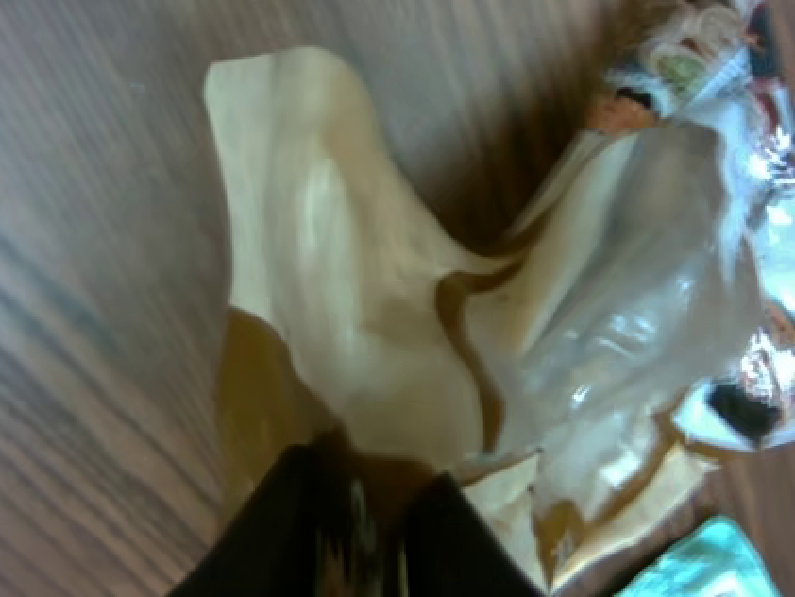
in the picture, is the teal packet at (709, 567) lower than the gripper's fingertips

Yes.

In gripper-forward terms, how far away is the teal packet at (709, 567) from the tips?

Approximately 8.2cm.

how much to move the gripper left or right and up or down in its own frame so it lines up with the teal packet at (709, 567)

To center the teal packet at (709, 567) on the tool axis, the gripper moves 12.4cm to the right and 12.4cm down.

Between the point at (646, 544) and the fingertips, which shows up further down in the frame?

In the frame, the point at (646, 544) appears further down.

